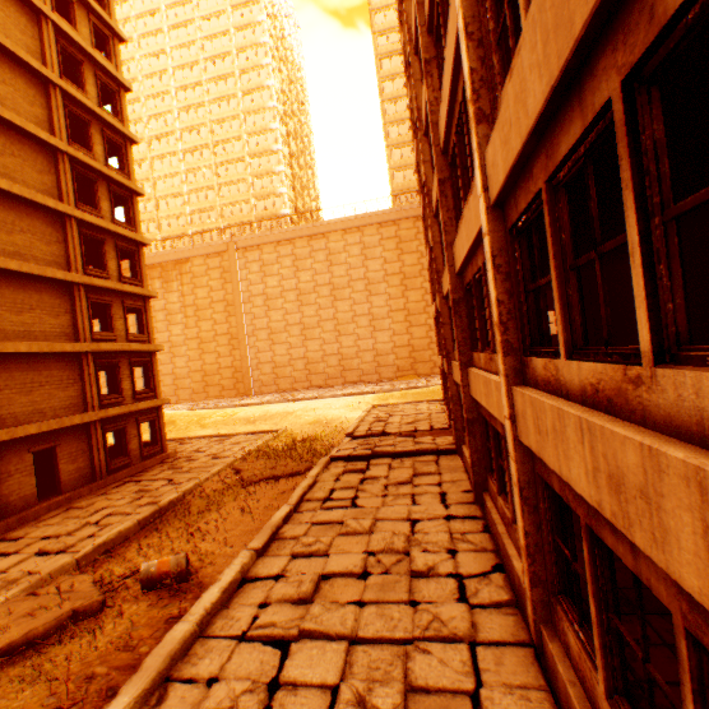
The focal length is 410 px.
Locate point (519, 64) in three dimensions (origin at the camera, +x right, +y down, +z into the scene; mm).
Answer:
(1388, -2457, 3544)

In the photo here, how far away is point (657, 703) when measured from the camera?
4.06 m

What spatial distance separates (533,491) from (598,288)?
3239 millimetres

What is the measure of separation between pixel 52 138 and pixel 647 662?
78.6ft

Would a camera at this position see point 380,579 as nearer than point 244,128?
Yes

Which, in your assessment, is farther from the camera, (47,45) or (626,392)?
(47,45)

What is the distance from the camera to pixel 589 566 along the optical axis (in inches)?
145

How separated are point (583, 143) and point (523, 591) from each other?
239 inches

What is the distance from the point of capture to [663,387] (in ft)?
7.35

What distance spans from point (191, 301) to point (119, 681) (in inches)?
1891

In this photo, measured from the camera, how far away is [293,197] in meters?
61.1

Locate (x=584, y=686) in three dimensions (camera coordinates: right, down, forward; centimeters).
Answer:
(232, 337, 421)

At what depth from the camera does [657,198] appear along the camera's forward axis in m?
2.24

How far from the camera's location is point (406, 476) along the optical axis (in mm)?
12873

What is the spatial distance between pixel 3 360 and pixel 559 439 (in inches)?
716

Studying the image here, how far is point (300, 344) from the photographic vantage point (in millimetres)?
47092

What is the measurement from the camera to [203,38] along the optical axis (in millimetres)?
58133

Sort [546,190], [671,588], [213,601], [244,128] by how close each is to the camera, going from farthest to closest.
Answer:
1. [244,128]
2. [213,601]
3. [546,190]
4. [671,588]

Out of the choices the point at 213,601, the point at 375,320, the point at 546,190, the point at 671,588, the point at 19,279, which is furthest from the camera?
the point at 375,320

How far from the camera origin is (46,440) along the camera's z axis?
51.5ft

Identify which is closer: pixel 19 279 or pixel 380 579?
pixel 380 579

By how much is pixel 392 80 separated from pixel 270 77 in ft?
55.6

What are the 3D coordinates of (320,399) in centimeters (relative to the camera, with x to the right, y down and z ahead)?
(-307, 399, 3580)
